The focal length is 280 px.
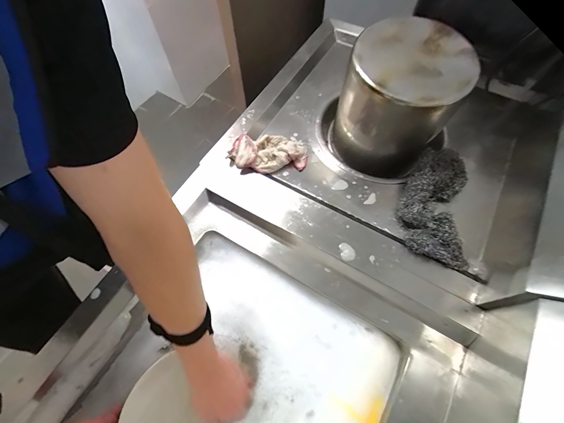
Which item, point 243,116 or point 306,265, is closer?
point 306,265

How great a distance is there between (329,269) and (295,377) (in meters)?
0.178

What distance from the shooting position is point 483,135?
675 millimetres

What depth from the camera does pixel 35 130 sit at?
0.607 ft

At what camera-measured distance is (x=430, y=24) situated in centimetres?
46.4

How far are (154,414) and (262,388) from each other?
16.9 centimetres

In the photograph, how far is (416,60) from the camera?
458mm

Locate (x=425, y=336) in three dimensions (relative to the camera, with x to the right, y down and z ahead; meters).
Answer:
(0.226, 0.197, 0.438)

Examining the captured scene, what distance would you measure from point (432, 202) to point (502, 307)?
0.197 meters

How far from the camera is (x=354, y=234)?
50.0 cm

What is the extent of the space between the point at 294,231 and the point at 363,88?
0.894ft

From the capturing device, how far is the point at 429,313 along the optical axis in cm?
44.1

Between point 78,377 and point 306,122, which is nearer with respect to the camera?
point 78,377

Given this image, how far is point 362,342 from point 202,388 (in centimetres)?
25.5

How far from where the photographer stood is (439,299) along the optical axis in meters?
0.446

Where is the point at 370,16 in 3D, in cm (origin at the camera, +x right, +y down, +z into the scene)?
(21.1, -46.3, 66.3)

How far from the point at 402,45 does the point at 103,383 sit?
756 mm

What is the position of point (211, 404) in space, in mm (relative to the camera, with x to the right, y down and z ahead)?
(-103, 282, 408)

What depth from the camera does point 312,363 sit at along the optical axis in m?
0.450

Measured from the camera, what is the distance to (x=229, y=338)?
1.596 ft

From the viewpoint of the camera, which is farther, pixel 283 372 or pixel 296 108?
pixel 296 108
